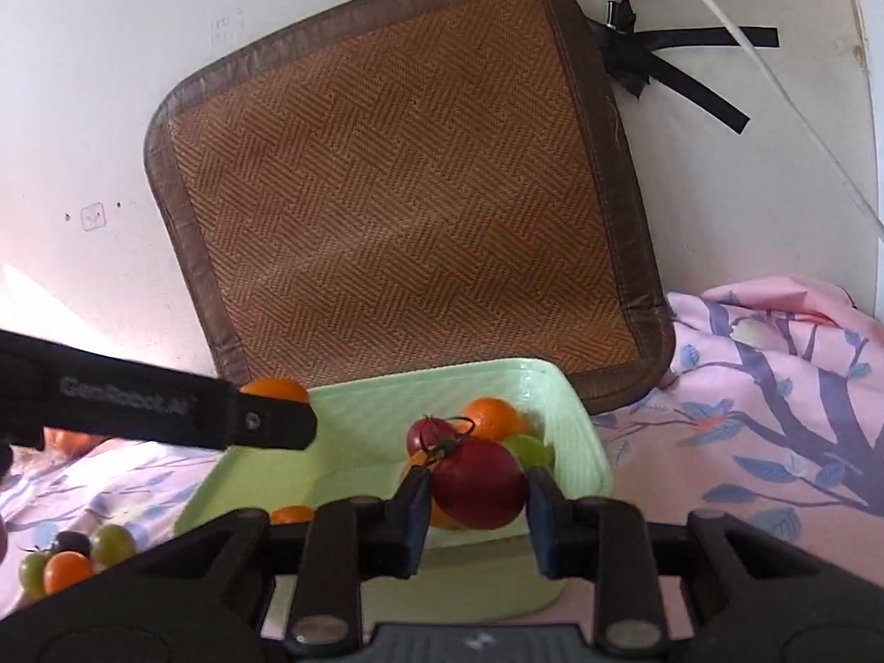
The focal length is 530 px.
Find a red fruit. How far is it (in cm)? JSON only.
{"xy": [478, 479], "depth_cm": 12.5}
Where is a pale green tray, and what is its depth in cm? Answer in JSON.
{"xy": [355, 456], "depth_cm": 31.4}
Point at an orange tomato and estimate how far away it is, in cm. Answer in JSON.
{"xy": [67, 568], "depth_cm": 20.0}
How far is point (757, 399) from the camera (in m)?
0.304
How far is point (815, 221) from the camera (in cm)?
39.6
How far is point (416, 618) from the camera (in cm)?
17.8
